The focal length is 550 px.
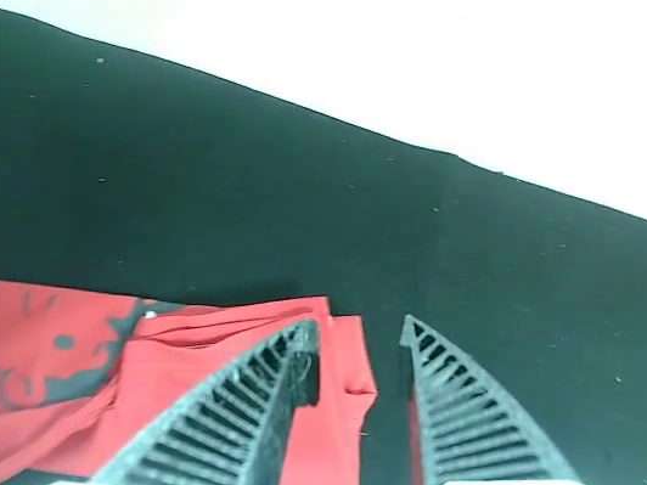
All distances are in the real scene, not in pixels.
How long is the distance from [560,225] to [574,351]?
0.107 metres

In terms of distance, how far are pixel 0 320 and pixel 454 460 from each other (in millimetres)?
324

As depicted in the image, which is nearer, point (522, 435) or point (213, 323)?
point (522, 435)

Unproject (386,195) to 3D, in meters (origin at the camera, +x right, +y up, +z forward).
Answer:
(0.048, 0.037, 0.422)

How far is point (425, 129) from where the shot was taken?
452 millimetres

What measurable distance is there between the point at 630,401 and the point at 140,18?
0.458m

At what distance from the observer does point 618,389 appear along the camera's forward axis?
1.262 ft

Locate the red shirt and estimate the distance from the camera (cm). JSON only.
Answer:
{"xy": [330, 446], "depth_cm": 33.0}

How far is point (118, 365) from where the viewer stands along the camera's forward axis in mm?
333

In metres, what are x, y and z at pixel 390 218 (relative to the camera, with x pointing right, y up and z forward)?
(0.051, 0.018, 0.413)

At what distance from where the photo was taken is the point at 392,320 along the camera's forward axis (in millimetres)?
376

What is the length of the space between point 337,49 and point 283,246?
0.155 meters

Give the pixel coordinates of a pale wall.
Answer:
(501, 58)

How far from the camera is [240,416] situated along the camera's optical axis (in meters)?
0.099

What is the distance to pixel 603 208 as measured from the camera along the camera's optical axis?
45.9cm

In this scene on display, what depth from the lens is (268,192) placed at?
40.4 cm

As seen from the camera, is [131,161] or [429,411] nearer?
[429,411]

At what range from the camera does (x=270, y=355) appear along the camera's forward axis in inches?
4.72
